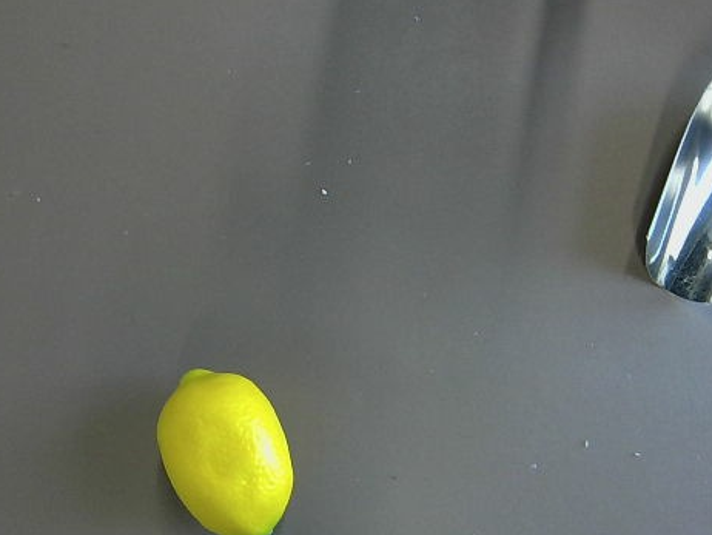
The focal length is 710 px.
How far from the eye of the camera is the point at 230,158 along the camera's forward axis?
1.381 feet

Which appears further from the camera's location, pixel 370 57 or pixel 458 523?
pixel 370 57

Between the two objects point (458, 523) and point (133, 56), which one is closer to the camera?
point (458, 523)

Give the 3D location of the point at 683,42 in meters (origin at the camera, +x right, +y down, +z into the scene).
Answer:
(0.196, -0.135, 0.429)

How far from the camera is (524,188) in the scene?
0.419 meters

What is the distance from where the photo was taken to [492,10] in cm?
43.1

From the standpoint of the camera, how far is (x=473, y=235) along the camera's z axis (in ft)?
1.367

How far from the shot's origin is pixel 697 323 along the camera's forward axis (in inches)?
16.20

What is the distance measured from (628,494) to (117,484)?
0.946 ft

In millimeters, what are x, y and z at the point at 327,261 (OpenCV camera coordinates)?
(-17, -4, 415)

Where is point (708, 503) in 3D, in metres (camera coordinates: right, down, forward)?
(0.198, 0.133, 0.401)

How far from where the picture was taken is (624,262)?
1.362 feet

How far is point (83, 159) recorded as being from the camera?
421 millimetres

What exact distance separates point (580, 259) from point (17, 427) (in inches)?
13.29

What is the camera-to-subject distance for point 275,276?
414 mm

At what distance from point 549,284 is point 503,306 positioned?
30 mm

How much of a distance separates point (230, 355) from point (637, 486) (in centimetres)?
24.2

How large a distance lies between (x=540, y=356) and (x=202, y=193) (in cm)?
21.8

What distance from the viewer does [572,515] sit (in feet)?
1.312

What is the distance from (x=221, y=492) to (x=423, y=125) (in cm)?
23.4
